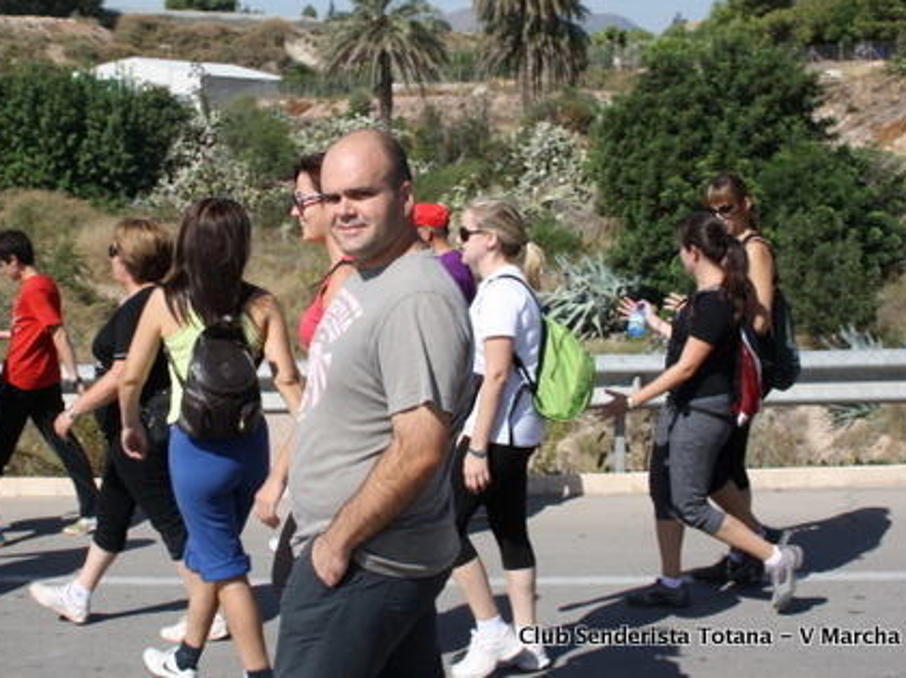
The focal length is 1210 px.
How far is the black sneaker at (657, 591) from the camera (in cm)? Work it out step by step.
Edge pixels: (625, 596), (690, 596)
Actual size parallel to the image plane ≈ 27.4 cm
Size in pixels = 690 - 625 = 65 px
Distance from the camera = focal length · actual size / size in pixels = 1210 · 27.4 / 65 = 510.1 cm
